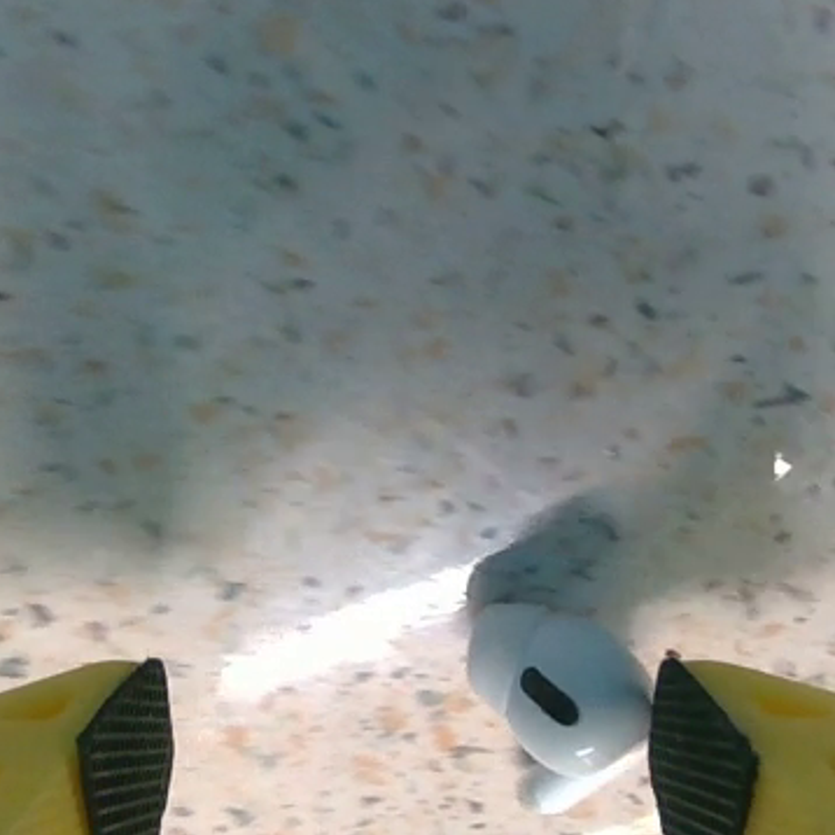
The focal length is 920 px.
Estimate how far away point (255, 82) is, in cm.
8.6
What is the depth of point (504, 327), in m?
0.094
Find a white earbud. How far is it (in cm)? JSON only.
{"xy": [560, 696], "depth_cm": 9.5}
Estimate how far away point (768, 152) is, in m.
0.086
